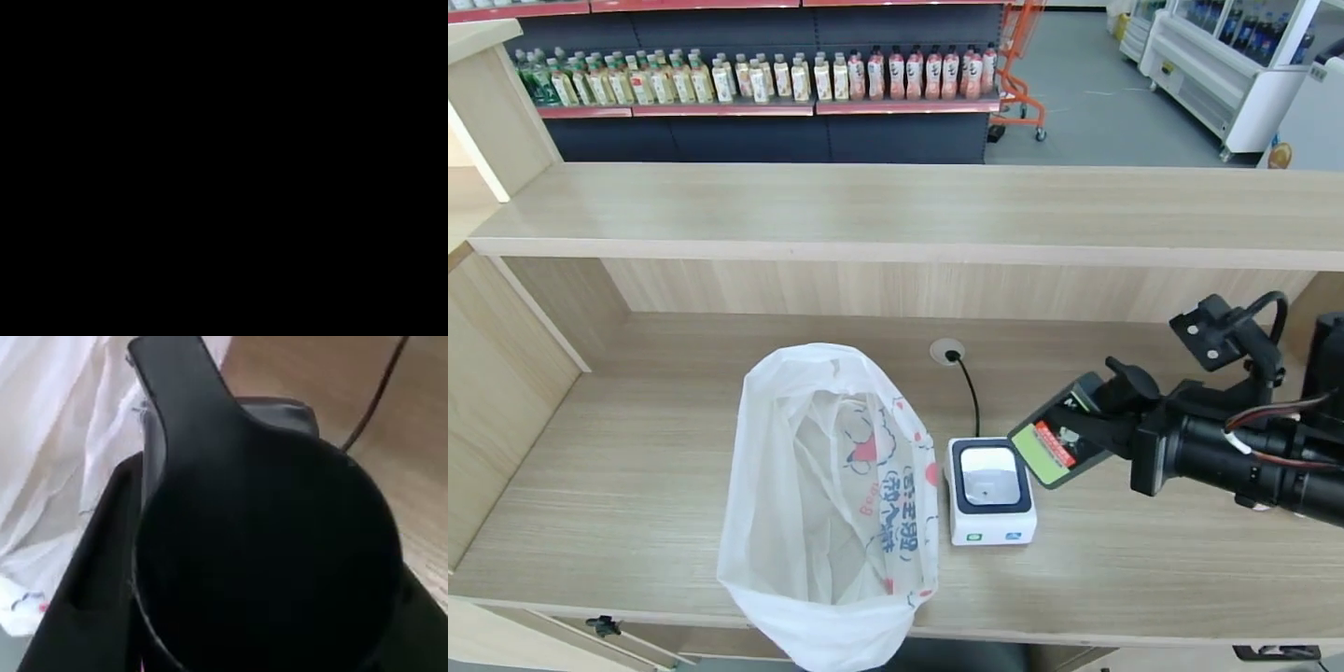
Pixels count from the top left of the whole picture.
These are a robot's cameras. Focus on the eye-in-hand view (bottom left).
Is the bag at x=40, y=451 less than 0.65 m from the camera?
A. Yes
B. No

A

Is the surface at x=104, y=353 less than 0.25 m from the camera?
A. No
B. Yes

A

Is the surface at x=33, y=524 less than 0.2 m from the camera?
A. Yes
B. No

B

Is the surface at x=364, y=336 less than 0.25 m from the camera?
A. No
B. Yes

A

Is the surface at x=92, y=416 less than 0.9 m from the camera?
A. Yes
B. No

A

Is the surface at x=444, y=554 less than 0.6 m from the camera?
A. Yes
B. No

A

